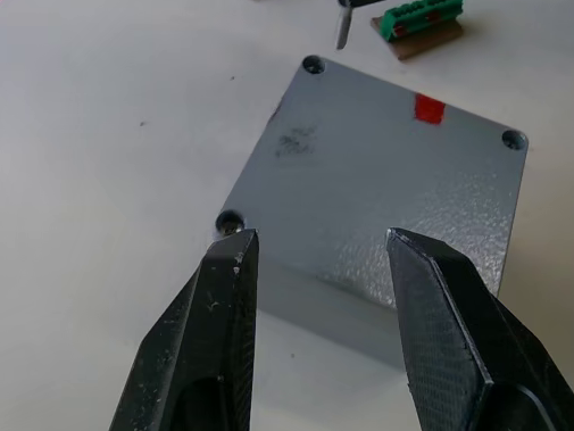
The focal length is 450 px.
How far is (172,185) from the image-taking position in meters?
0.183

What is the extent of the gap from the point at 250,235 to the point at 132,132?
0.123 metres

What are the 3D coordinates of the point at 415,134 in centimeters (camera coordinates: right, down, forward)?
(4.0, -2.5, 13.8)

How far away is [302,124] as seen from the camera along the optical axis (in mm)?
137

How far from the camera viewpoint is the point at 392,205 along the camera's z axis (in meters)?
0.128

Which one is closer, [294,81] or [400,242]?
[400,242]

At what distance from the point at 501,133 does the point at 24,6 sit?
9.03 inches

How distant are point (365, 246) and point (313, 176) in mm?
25

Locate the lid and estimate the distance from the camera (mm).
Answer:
[371,168], 133 mm

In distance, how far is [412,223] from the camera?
126 mm

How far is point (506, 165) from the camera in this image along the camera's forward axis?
0.137 m

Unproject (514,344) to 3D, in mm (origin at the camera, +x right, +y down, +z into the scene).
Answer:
(31, 18, 62)

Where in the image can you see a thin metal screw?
[343,27]

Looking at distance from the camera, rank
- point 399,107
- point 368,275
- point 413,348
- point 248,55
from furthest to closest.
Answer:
point 248,55, point 399,107, point 368,275, point 413,348

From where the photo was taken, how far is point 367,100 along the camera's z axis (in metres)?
0.142

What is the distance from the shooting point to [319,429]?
14.3cm

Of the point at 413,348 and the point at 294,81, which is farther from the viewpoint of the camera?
the point at 294,81

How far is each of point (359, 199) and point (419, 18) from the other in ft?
0.451

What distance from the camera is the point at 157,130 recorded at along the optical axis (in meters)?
0.194
